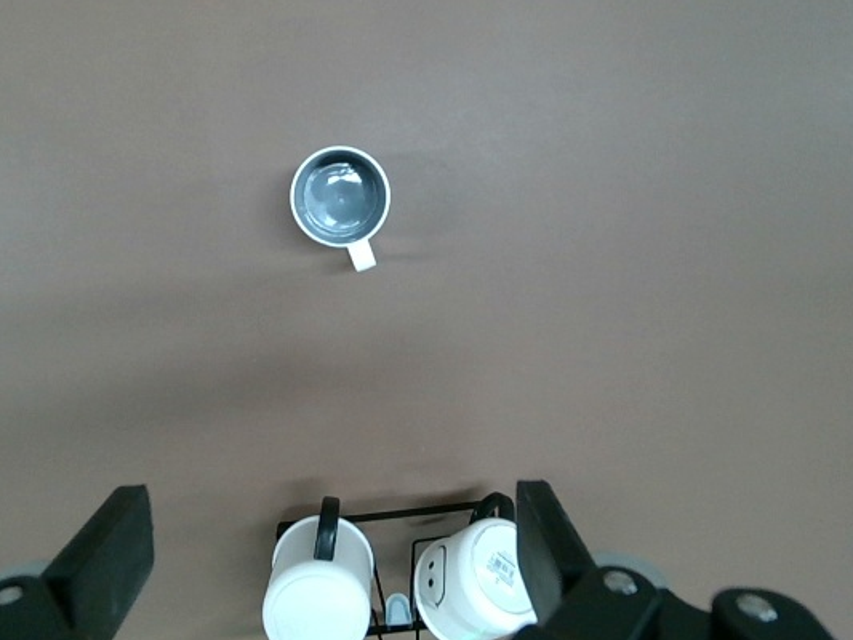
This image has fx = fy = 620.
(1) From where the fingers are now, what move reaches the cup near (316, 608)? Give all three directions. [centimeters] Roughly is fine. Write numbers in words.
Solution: Left by three centimetres, down by twenty-six centimetres, forward by thirty-one centimetres
